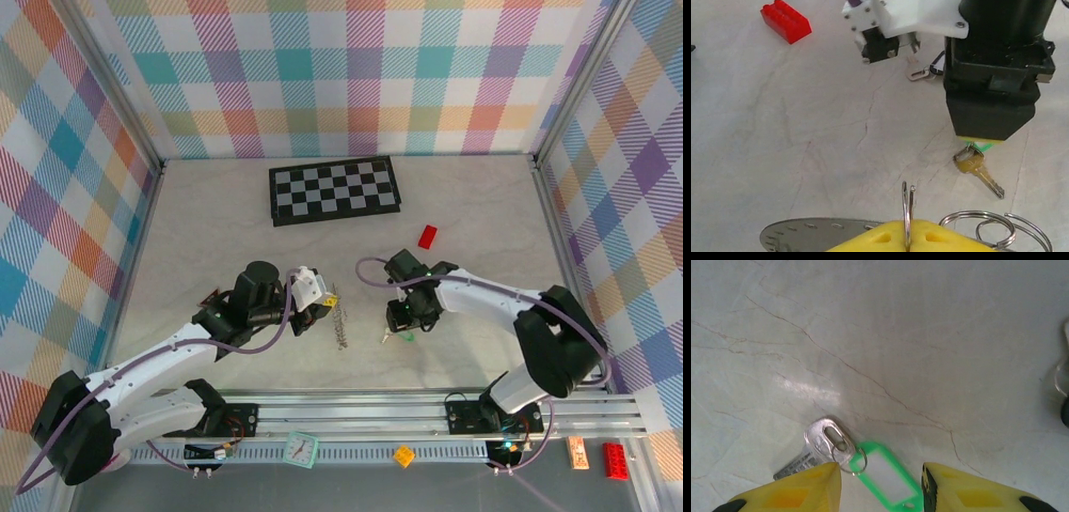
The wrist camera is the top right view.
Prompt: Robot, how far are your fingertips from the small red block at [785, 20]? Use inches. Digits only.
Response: 14.2

